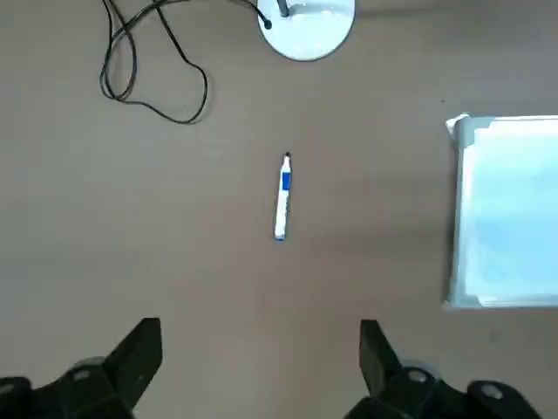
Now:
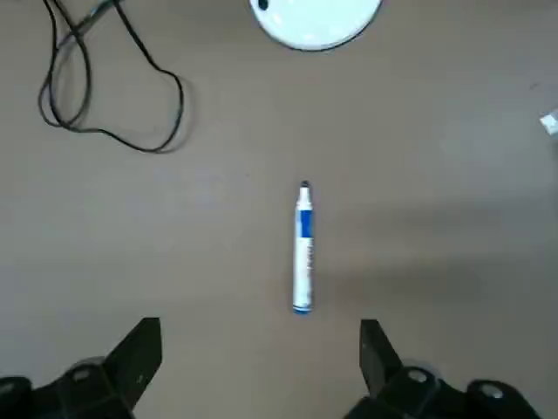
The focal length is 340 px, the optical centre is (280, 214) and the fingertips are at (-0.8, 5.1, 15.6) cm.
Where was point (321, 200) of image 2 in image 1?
[298, 166]
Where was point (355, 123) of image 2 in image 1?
[326, 115]
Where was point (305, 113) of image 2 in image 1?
[292, 105]
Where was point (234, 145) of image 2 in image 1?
[241, 123]
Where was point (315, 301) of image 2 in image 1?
[288, 234]
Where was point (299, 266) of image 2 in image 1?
[279, 209]
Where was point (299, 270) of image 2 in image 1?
[279, 212]
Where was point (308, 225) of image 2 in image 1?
[287, 182]
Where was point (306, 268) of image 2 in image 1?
[283, 211]
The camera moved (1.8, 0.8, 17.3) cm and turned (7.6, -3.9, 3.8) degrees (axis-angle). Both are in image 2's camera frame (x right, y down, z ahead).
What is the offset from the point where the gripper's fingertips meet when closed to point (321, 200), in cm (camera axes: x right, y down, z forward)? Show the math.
Same point in image 1: (298, 166)
Lens distortion: small
With the camera's turn undone = (298, 166) rotated by (-7.6, 3.9, -3.8) degrees = (319, 209)
Disparity in y = 209 - 200 = 9 px, too small to triangulate
Depth by eye ≈ 35.3 cm
Right of the camera = (x - centre x) · depth / focal length = (321 - 280) · 35.3 / 340 = 4.3 cm
Down from the camera = (y - centre y) · depth / focal length = (200 - 214) · 35.3 / 340 = -1.5 cm
Offset = (right, down, depth) - fingertips = (4.3, -1.5, 35.3) - (-0.8, 5.1, 15.6) = (5.1, -6.6, 19.7) cm
If I closed now, would that point be between the fingertips? no
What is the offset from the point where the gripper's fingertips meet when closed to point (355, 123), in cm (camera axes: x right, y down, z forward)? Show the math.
Same point in image 1: (326, 115)
Lens distortion: small
With the camera's turn undone = (326, 115) rotated by (-7.6, 3.9, -3.8) degrees = (343, 158)
Disparity in y = 158 - 123 = 35 px
Pixels from centre = 158 - 214 = -56 px
Depth = (focal length · move down - pixels from centre · move ahead) / disparity = (340 · 0.8 - (-56) · 17.3) / 35 = (272 - (-968.8)) / 35 = 1240.8 / 35 = 35.5 cm
Right of the camera = (x - centre x) · depth / focal length = (355 - 280) · 35.5 / 340 = 7.8 cm
Down from the camera = (y - centre y) · depth / focal length = (123 - 214) · 35.5 / 340 = -9.5 cm
Offset = (right, down, depth) - fingertips = (7.8, -9.5, 35.5) - (-0.8, 5.1, 15.6) = (8.6, -14.6, 19.9) cm
If I closed now, would that point be between the fingertips? no
